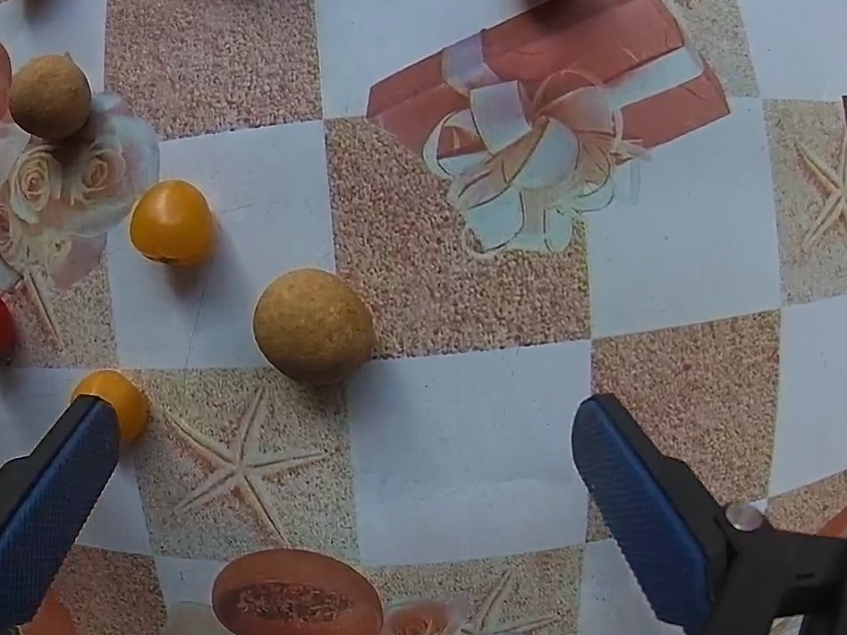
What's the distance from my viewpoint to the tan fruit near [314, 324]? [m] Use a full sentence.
Looking through the camera, the tan fruit near [314, 324] is about 0.118 m away.
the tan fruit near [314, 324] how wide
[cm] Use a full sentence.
Edge to edge, the tan fruit near [314, 324] spans 2.5 cm.
